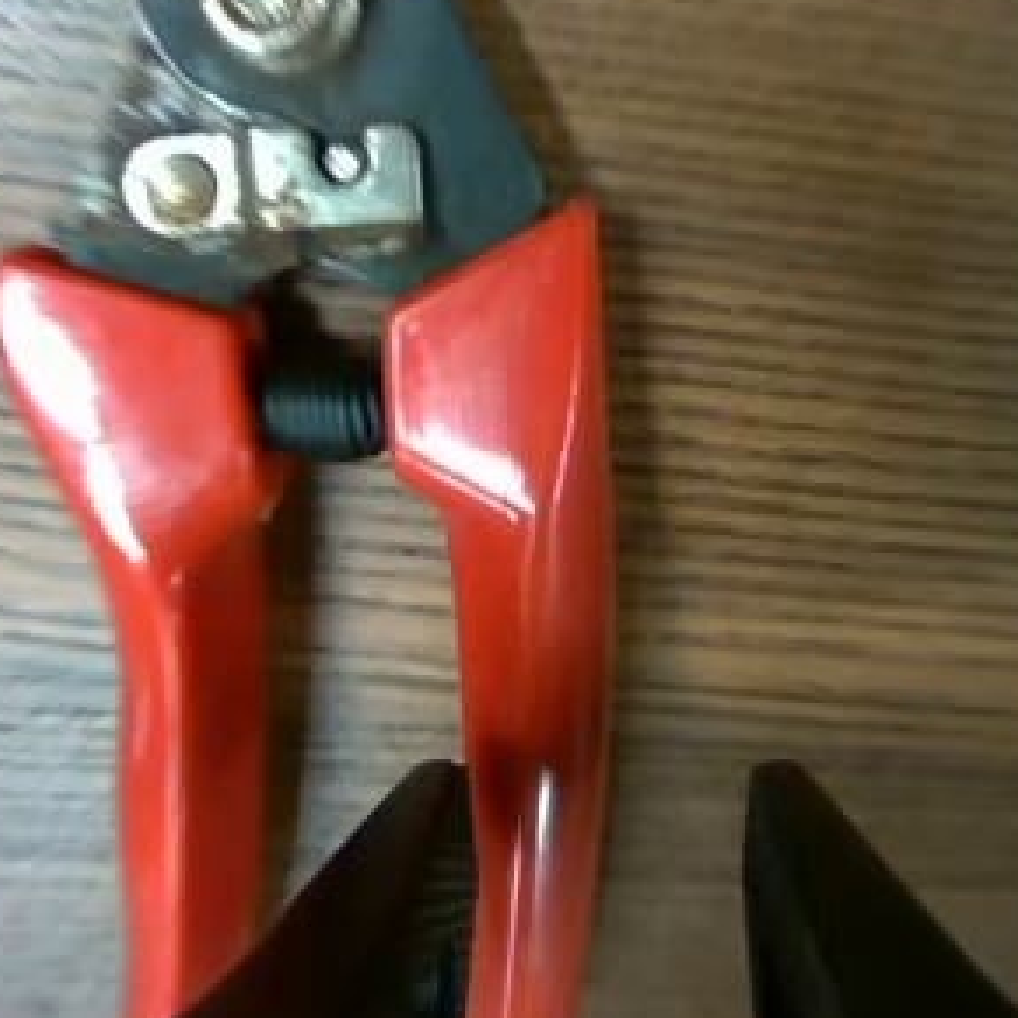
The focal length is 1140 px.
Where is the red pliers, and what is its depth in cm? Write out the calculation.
Pixel: (313, 152)
Opposite edges: (31, 423), (604, 396)
Apparent size = sqrt((604 - 31)^2 + (423 - 396)^2) = 574 px
Actual size: about 4.7 cm
Depth = focal length * actual size / apparent size = 1140 * 4.7 / 574 = 9.3 cm
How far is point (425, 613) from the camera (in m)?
0.116
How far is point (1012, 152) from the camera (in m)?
0.104
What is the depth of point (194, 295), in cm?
9.5
